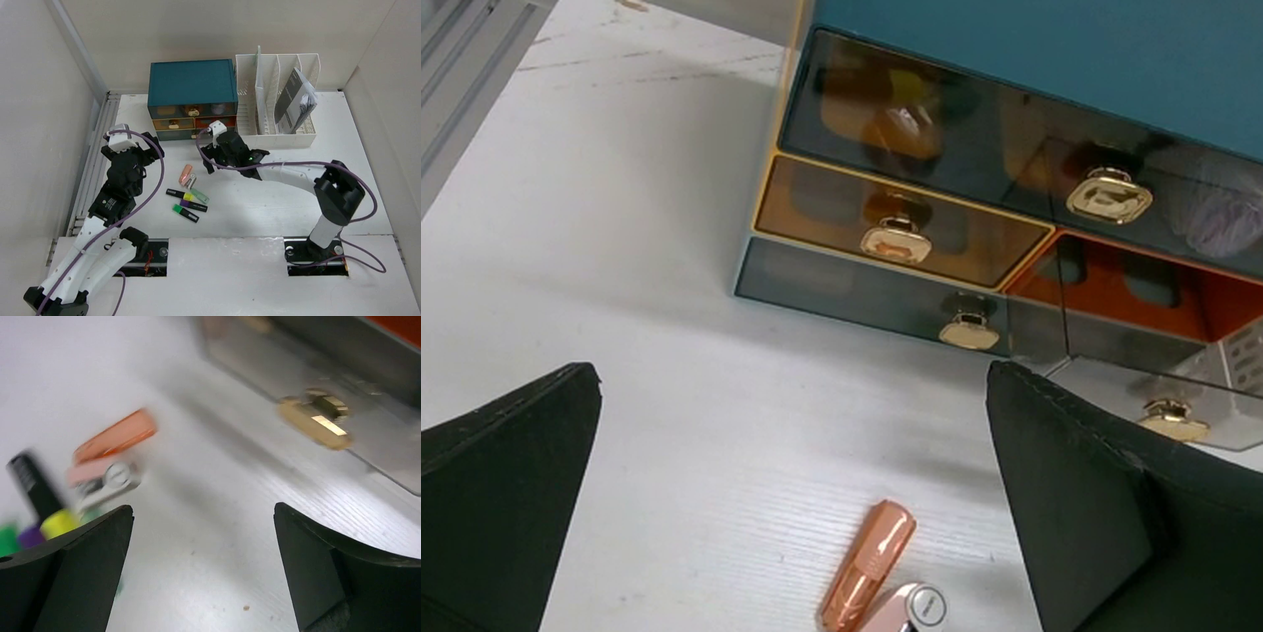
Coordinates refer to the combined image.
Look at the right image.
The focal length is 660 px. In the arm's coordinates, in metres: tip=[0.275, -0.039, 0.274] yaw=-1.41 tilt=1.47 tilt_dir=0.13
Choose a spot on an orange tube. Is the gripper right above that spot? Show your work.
Orange tube: at (863, 567)
Going straight down, the gripper lands at: (682, 585)
Offset right in the picture ~ 0.103 m
Offset up in the picture ~ 0.012 m
Picture right, in the arm's axes = (cos(yaw), sin(yaw)) = (cos(-1.41), sin(-1.41)) = (0.160, -0.987)
Picture up, in the arm's axes = (-sin(yaw), cos(yaw)) = (0.987, 0.160)
Move = offset right * picture right + offset up * picture up = 0.103 * (0.160, -0.987) + 0.012 * (0.987, 0.160) = (0.028, -0.100) m
Goal = tip + move = (0.275, -0.039) + (0.028, -0.100) = (0.303, -0.139) m
Length of the move = sqrt(0.028**2 + (-0.100)**2) = 0.104 m
Lined up (within 0.02 m)? 0.104 >= 0.02, so no
